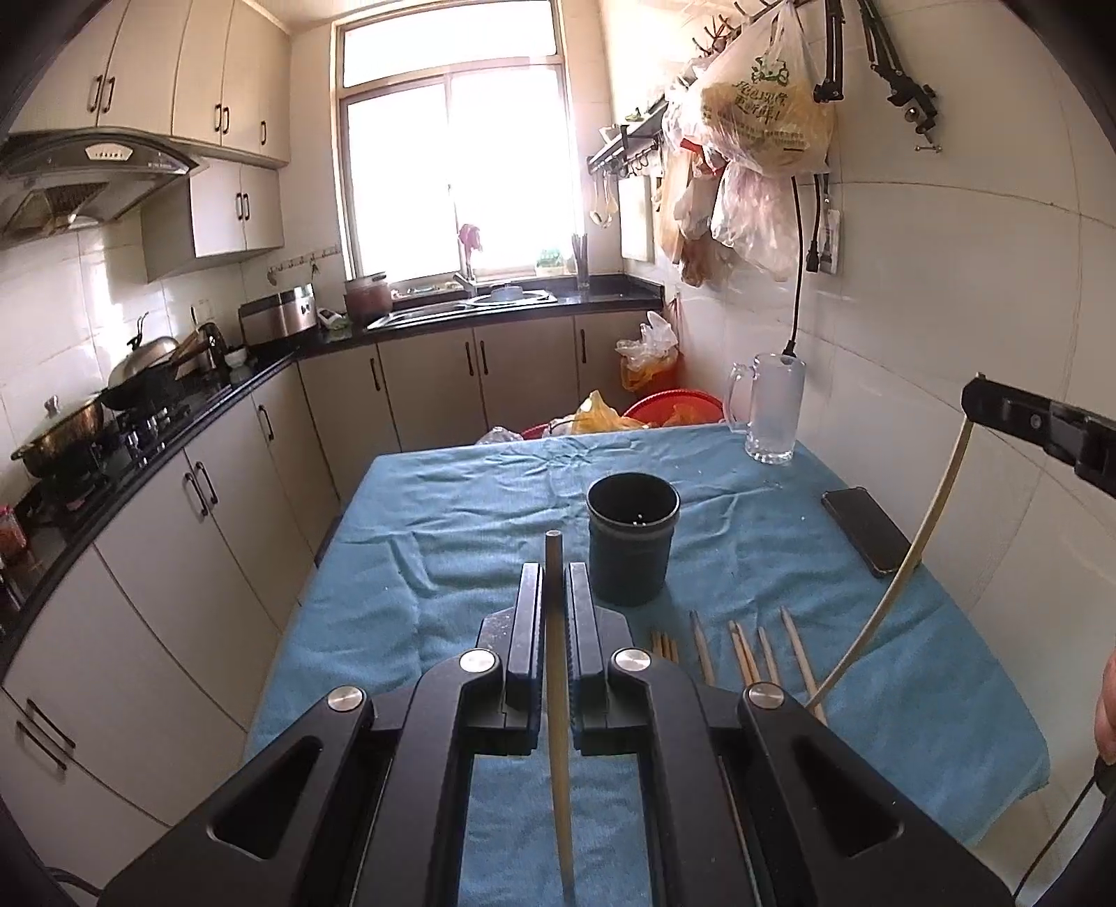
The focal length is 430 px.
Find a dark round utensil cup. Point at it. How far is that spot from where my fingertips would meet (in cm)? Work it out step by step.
Where the fingertips would meet: pixel (554, 577), depth ≈ 13.1 cm
Dark round utensil cup: pixel (633, 508), depth ≈ 40.1 cm
Ahead = object depth - fingertip depth = 40.1 - 13.1 = 27.0 cm
Right of the fingertips ≈ 7.5 cm
Down from the fingertips ≈ 0.6 cm
Distance = √(ahead² + right² + down²) = √(27.0² + 7.5² + 0.6²) = 28.0 cm
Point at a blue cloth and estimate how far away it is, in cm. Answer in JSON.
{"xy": [427, 552], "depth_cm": 46.5}
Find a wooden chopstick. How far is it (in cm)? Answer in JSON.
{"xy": [792, 631], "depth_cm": 33.0}
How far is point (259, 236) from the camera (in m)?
1.398
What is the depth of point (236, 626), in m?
0.892
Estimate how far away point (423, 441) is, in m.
1.672
